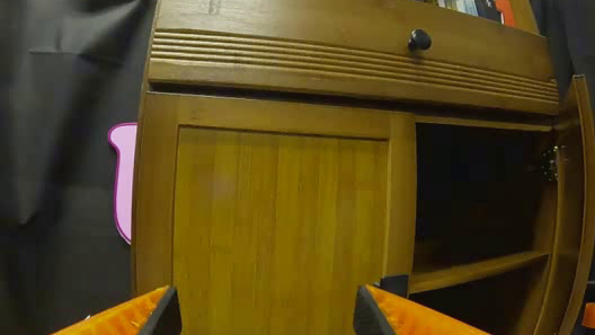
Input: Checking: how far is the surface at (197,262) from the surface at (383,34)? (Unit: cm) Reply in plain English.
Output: Straight-line distance, the surface at (197,262) to the surface at (383,34): 31.3 cm.
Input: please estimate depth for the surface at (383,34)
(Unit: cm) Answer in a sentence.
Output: Relative to the camera, the surface at (383,34) sits at a depth of 34.9 cm.
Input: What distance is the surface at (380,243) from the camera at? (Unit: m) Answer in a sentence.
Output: The camera sees the surface at (380,243) at a depth of 0.344 m.
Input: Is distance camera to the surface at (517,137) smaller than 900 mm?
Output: Yes.
